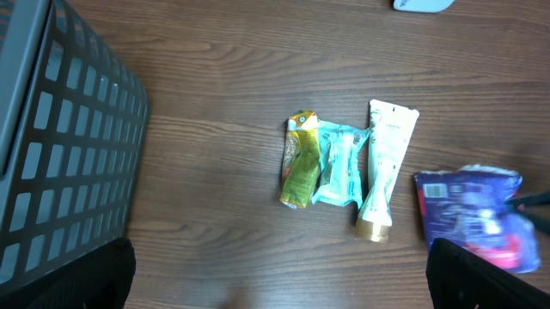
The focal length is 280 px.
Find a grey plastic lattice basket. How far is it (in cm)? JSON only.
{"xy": [75, 107], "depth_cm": 22.9}
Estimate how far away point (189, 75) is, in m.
0.438
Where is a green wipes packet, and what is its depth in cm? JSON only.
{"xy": [342, 138], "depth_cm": 40.3}
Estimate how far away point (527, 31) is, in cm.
45.7
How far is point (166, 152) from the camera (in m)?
0.432
